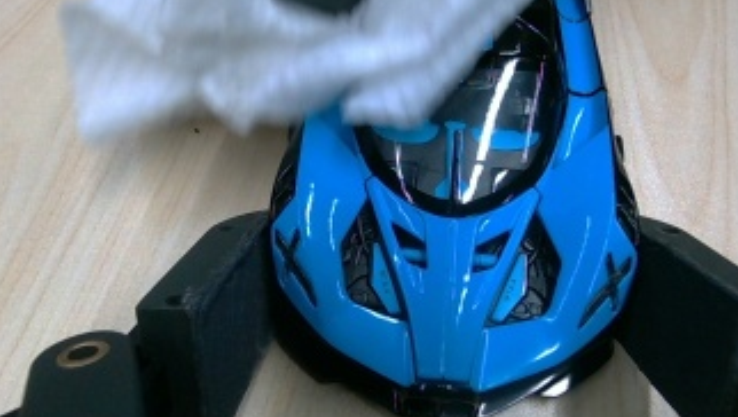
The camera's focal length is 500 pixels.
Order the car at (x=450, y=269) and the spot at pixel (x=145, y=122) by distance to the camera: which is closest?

the car at (x=450, y=269)

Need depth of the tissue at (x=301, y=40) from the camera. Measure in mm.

approximately 88 millimetres

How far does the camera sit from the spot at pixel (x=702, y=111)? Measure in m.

approximately 0.128 metres

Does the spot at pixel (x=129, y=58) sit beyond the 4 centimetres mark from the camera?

yes

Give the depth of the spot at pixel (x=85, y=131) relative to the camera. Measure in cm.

approximately 10.4 centimetres

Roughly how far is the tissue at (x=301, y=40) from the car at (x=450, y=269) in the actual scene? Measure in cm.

approximately 4.7 centimetres

